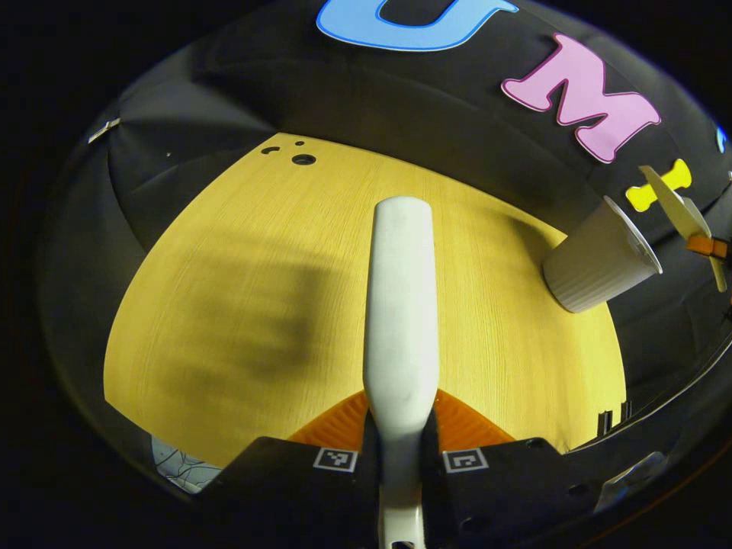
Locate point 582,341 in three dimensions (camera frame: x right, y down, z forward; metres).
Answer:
(0.492, 0.177, 0.374)

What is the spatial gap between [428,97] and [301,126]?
1.103ft

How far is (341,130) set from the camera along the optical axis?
0.522 meters

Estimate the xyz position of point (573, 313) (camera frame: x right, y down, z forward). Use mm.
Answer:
(488, 105, 416)

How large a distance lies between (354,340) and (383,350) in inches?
7.74

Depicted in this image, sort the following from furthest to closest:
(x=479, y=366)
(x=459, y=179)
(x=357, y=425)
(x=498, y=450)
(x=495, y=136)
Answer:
(x=459, y=179) → (x=495, y=136) → (x=479, y=366) → (x=357, y=425) → (x=498, y=450)

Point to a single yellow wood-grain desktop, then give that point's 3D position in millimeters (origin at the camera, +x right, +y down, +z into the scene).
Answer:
[268, 252], at (-144, -37, 338)

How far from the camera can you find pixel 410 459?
0.082 m

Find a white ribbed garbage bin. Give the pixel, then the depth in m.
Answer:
(596, 259), 0.311 m

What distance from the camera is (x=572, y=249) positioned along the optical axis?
376 millimetres

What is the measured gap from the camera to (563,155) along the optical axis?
1.234ft

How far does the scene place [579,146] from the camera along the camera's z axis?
0.330 meters

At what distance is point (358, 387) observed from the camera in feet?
0.847

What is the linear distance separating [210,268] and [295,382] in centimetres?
21.2

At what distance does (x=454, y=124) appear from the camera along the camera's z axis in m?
0.427

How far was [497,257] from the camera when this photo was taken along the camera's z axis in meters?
0.452

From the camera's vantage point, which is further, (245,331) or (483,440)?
(245,331)

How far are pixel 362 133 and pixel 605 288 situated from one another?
0.687 meters

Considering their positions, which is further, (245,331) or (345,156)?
(345,156)
